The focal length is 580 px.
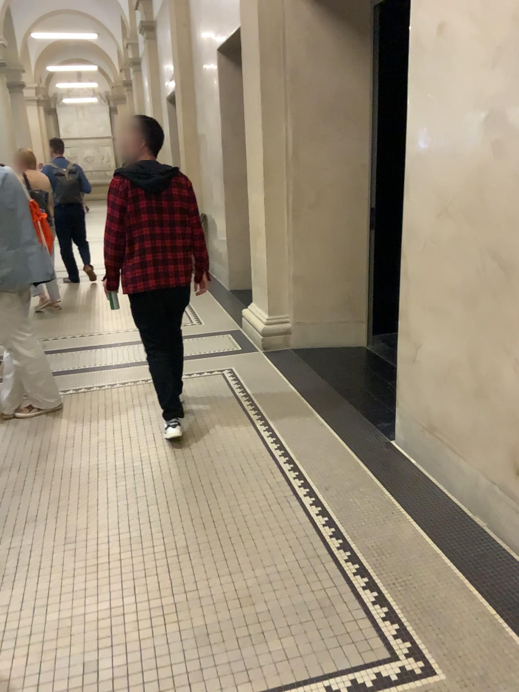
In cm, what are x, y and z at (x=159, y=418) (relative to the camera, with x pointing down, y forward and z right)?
(46, 356, -62)

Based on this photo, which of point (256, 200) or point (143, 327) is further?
point (256, 200)

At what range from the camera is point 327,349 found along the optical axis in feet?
15.5

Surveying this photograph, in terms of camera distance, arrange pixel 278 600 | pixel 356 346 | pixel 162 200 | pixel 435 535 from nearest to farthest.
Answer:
pixel 278 600 → pixel 435 535 → pixel 162 200 → pixel 356 346

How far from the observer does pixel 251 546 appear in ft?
7.71

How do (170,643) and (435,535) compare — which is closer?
(170,643)

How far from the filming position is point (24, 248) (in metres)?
3.40

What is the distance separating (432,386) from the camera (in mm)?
2697

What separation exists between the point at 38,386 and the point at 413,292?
2.39m

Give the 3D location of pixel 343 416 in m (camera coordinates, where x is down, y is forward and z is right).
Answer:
(0.44, 3.52, 0.50)

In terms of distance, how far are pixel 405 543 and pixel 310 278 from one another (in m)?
2.67

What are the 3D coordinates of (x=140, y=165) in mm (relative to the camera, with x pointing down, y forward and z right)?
(-966, 3111, -647)

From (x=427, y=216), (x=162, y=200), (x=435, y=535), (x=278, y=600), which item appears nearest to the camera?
(x=278, y=600)

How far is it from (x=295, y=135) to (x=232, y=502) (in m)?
2.87

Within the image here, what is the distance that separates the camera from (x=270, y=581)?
2146mm

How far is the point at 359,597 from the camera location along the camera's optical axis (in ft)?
6.71

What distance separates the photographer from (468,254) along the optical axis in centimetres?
231

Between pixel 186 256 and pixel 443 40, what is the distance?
1.65 metres

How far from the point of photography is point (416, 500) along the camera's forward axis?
262 cm

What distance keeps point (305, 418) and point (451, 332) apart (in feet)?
4.16

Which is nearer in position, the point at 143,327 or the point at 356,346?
the point at 143,327

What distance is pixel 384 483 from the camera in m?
2.77

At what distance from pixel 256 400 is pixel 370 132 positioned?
2.20m
